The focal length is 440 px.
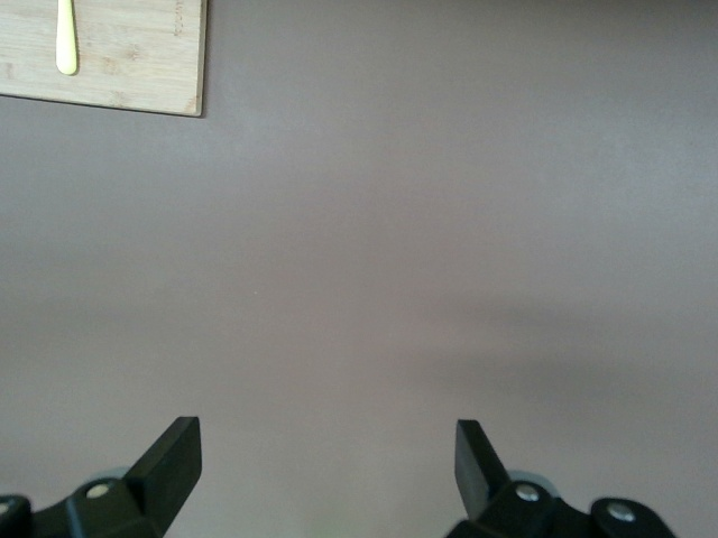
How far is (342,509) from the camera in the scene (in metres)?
0.64

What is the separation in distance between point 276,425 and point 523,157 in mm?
494

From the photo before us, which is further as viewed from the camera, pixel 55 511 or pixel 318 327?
pixel 318 327

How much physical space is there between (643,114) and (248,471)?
715mm

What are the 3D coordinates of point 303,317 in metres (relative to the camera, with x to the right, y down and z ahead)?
(-0.079, 0.064, 0.590)

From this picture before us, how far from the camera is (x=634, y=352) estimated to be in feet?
1.90

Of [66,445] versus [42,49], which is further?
[66,445]

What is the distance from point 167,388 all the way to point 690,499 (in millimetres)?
762

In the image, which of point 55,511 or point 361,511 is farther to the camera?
point 361,511

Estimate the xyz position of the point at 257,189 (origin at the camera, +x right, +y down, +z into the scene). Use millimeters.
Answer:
(-135, -105, 562)

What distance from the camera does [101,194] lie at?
1.871ft

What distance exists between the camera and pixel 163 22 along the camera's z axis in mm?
518

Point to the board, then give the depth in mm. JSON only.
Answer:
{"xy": [136, 57], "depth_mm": 526}

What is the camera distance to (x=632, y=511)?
3.75 inches

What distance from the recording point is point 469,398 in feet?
1.97

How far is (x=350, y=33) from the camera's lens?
0.52 m

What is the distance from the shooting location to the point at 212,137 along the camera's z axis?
55.1 cm

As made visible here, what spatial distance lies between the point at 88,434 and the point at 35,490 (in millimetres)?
132
